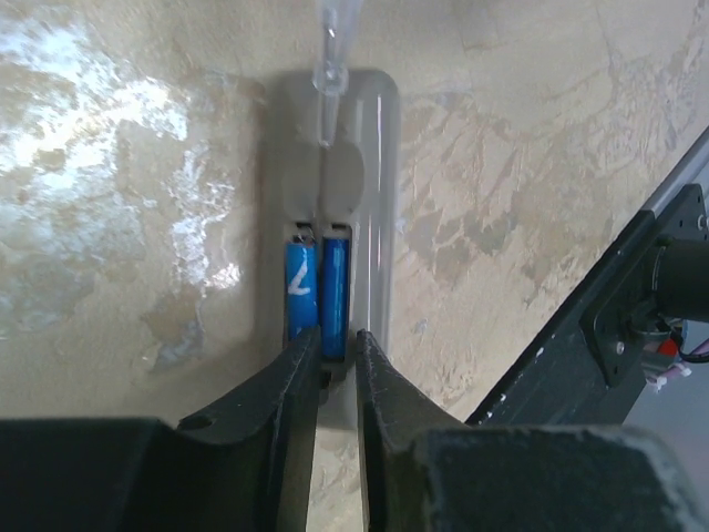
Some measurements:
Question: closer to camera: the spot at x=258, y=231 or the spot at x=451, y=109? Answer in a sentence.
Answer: The spot at x=258, y=231 is closer.

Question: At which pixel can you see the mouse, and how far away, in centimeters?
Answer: I can't see the mouse here.

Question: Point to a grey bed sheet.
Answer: I can't answer that: there isn't a grey bed sheet in the photo.

